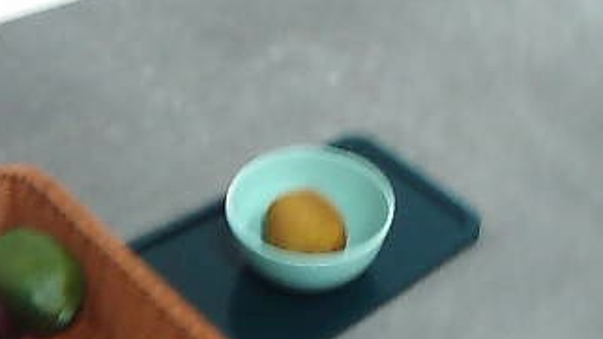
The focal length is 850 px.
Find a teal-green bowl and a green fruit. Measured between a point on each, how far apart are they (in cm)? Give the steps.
Teal-green bowl: at (339, 175), depth ≈ 66.7 cm
Green fruit: at (27, 268), depth ≈ 53.6 cm
Gap across the image ≈ 20.5 cm
Depth gap = 66.7 - 53.6 = 13.1 cm
Distance = sqrt(gap across the image^2 + depth gap^2) = sqrt(20.5^2 + 13.1^2) = 24.3 cm
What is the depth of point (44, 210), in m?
0.592
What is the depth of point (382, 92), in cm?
83.4
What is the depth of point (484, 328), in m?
0.614
